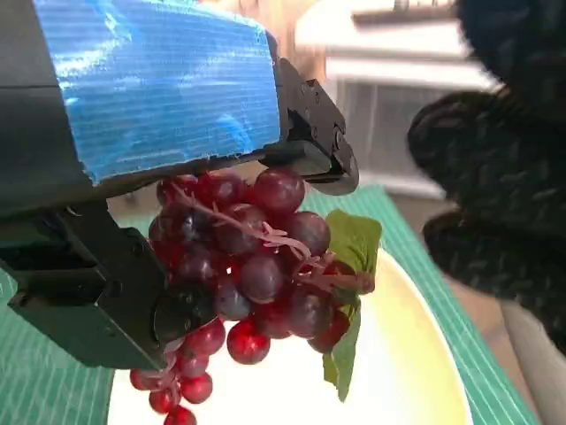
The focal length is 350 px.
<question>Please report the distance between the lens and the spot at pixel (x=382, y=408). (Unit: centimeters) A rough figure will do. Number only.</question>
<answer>26</answer>
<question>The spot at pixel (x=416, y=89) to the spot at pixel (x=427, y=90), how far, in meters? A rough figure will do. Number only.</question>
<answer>0.04</answer>
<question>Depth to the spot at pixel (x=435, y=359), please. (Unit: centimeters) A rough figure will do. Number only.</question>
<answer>25</answer>
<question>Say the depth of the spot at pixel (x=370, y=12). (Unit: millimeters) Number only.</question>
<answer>1154</answer>
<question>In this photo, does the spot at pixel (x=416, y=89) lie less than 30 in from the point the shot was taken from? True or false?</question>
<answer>false</answer>
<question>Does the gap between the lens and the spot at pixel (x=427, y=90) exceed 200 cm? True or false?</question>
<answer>false</answer>
